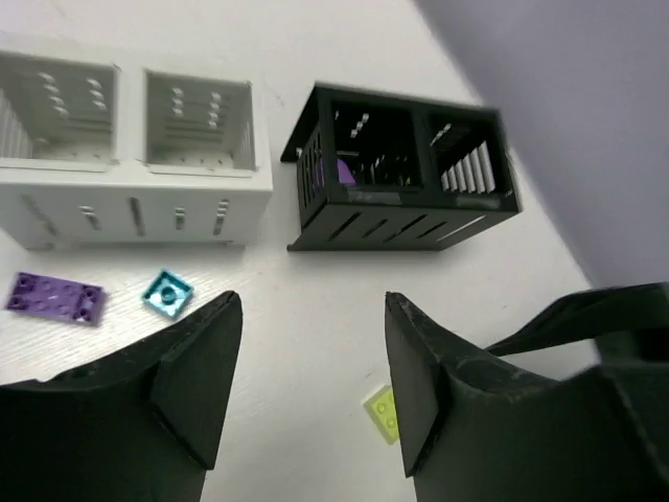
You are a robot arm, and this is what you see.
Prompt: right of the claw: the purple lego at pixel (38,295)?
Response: No

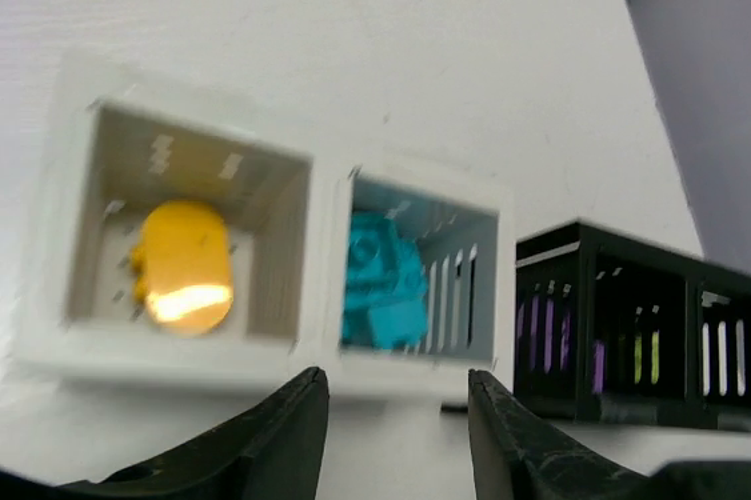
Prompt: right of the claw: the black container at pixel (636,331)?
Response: Yes

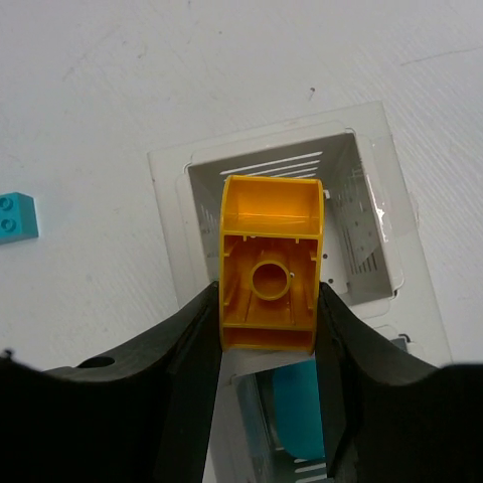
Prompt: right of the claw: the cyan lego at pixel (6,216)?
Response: No

